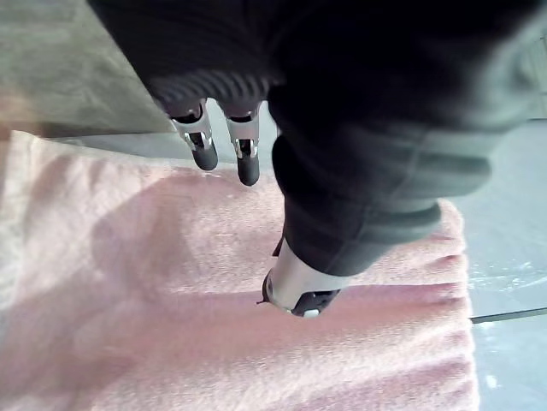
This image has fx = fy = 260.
> Taking depth into account, what's the distance between the spot at (199, 46) and the spot at (278, 122)? A rough figure will do.
3 cm.
> Taking depth into account, what's the distance between the spot at (504, 387) and the spot at (372, 229)? A rough figure will do.
32 cm.
> Taking depth into account, what's the distance between the spot at (322, 206) and the spot at (214, 245)? A rough figure will do.
14 cm.
> Which sits in front relative to the camera, the spot at (504, 387) or the spot at (199, 46)?
The spot at (199, 46).
> I'd like to know which is nearer the camera: the spot at (214, 245) or the spot at (278, 122).
The spot at (278, 122).
